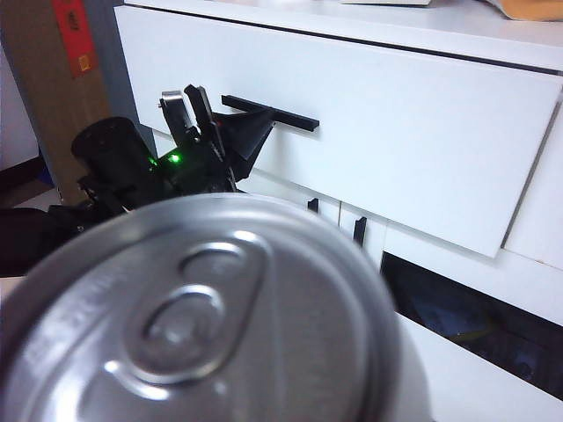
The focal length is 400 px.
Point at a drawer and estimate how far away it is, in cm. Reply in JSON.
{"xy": [427, 140], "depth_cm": 43.5}
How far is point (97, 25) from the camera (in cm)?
125.1
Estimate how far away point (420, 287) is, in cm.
53.9
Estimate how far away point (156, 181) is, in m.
0.400
